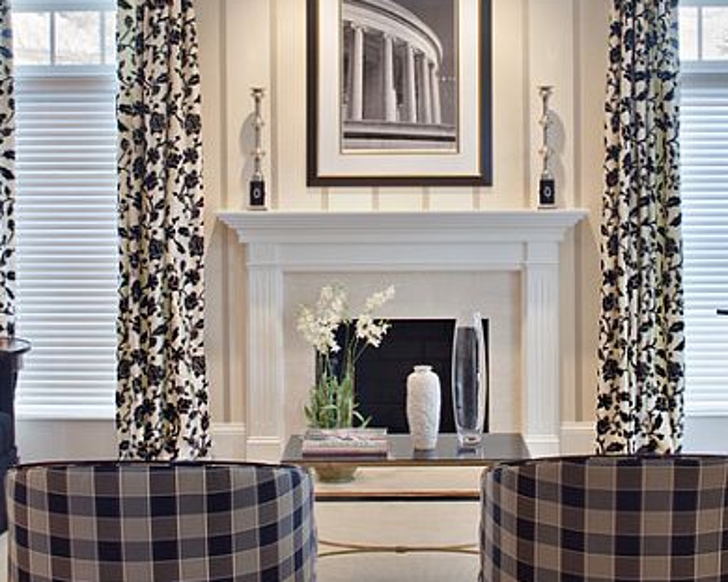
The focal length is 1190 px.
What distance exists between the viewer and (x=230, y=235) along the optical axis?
651cm

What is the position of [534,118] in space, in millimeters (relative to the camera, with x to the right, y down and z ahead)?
(922, -931, 6442)

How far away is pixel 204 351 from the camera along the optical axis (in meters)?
6.47

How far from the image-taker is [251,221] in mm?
6380

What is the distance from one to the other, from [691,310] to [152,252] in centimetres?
297

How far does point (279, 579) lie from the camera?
2796mm

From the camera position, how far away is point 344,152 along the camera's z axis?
6.48 metres

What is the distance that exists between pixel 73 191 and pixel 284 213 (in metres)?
1.23

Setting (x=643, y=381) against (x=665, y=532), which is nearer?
(x=665, y=532)

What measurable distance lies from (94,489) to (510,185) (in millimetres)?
4151

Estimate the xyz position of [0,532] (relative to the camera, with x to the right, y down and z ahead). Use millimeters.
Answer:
(-1577, 1051, 5179)

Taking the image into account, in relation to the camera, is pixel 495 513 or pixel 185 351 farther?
pixel 185 351

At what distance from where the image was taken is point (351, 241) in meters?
6.42

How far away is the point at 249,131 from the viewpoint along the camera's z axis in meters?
6.51

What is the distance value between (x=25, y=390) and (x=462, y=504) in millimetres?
2627

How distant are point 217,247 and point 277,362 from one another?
0.71 meters

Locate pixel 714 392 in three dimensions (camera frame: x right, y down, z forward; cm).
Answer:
(195, 56, 654)

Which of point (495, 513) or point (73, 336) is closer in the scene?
point (495, 513)

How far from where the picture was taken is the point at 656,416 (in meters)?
6.31

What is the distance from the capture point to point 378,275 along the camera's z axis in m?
6.49

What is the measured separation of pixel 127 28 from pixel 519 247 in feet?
7.82
